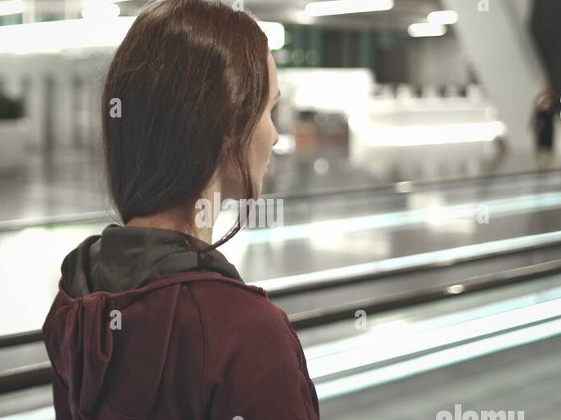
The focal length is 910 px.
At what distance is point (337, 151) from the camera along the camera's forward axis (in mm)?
22838

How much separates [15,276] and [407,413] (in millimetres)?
4109

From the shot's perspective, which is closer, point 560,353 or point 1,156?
point 560,353

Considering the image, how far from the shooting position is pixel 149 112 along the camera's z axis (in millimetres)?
1133

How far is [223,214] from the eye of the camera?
12.6 meters

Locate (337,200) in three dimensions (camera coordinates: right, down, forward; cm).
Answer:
(81, -14, 1302)

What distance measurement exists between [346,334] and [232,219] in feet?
19.3

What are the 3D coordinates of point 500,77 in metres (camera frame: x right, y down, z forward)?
(4.60, -2.78, 19.54)

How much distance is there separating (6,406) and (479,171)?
13.6 meters

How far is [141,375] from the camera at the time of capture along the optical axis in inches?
43.6

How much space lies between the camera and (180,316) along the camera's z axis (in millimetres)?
1085

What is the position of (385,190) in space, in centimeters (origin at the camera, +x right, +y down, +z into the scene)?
(157, -29, 1383)

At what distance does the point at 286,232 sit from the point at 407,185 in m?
4.28

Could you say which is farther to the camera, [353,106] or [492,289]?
[353,106]

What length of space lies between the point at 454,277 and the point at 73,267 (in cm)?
663

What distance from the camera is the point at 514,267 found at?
8.51 meters

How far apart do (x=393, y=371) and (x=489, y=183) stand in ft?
36.6

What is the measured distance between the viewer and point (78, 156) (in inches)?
864

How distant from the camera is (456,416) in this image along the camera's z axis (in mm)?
4438

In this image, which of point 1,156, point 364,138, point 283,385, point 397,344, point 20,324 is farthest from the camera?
point 364,138

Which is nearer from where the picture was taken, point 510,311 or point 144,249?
point 144,249

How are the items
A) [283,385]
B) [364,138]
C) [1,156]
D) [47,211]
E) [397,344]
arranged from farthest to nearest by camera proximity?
[364,138] > [1,156] > [47,211] > [397,344] > [283,385]

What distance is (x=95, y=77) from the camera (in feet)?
4.47
